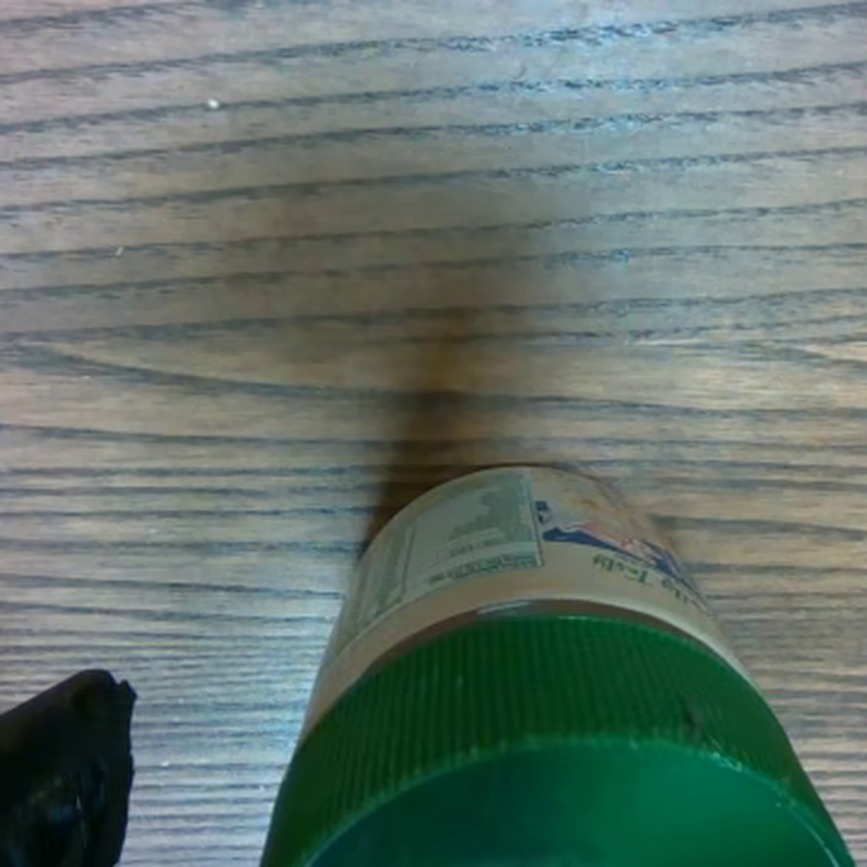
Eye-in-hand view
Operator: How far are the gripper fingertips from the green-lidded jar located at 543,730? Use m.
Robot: 0.019 metres
